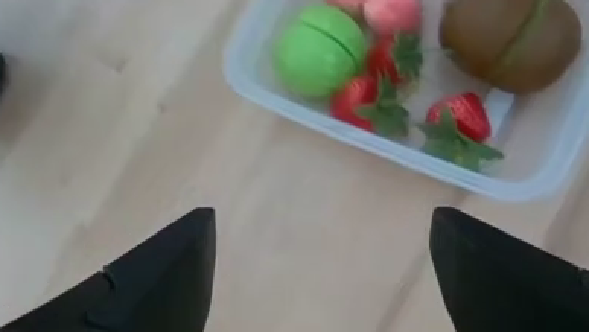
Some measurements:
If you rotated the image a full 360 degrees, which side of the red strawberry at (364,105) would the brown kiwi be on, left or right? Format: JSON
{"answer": "right"}

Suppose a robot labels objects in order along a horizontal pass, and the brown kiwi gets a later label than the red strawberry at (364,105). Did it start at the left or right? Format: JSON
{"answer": "left"}

